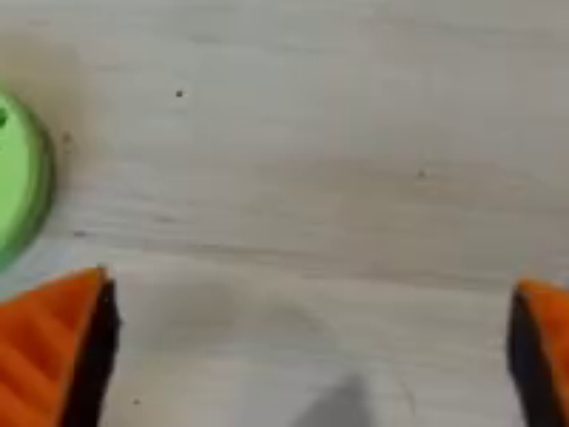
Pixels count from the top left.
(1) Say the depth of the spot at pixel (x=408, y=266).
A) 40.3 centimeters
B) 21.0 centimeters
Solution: A
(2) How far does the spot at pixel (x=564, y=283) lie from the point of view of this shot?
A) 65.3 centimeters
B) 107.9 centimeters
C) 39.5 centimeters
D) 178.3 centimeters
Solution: C
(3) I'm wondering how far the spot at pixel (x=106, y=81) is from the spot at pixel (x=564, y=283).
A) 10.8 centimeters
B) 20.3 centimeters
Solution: B
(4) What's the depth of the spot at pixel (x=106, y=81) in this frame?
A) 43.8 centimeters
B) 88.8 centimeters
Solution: A
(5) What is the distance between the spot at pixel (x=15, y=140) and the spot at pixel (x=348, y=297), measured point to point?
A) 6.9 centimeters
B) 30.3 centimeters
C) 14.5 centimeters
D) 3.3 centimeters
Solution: C
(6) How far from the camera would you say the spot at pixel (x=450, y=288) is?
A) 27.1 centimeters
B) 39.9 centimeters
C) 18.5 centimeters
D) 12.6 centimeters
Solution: B
